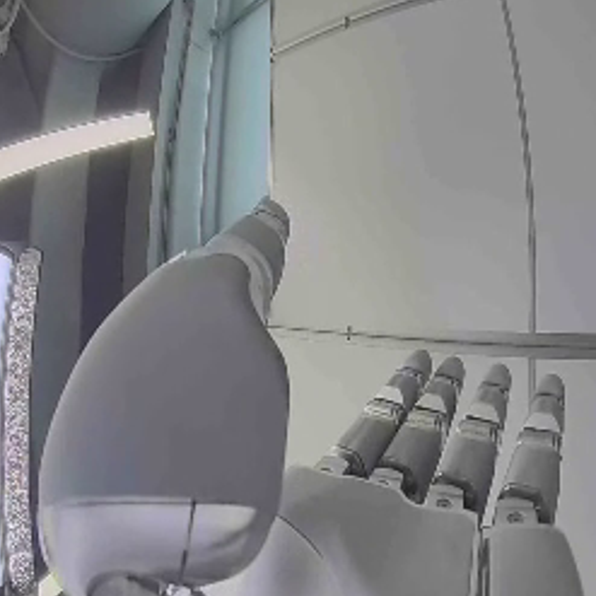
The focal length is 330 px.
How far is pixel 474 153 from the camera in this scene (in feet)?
2.386

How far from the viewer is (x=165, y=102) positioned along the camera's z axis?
1.569m

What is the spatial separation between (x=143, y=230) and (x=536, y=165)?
5.597 feet

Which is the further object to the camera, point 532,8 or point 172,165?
point 172,165

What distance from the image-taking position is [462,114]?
73.4 cm

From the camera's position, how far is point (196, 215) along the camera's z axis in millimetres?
1962

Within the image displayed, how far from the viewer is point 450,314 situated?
0.807m

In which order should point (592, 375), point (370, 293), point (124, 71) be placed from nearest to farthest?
point (592, 375) → point (370, 293) → point (124, 71)

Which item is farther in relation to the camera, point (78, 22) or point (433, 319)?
point (78, 22)

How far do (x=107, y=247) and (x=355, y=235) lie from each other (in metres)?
1.478

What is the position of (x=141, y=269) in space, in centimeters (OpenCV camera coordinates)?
(-83.8, -11.9, 164.0)

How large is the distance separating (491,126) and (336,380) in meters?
0.691

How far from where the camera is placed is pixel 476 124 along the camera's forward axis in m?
0.714

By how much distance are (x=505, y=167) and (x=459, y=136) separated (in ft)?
0.447

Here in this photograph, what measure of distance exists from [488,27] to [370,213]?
1.764 feet

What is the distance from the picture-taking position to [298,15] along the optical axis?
100.5cm

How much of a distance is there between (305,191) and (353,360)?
468mm

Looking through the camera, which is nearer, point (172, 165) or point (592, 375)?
point (592, 375)

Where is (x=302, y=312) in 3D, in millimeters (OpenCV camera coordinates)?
(14, 38, 1042)

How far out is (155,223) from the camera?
1651 millimetres

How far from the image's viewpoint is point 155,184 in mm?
1610

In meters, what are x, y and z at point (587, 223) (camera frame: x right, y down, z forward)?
(0.661, -0.134, 0.567)

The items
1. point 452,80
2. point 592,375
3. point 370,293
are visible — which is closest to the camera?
point 592,375
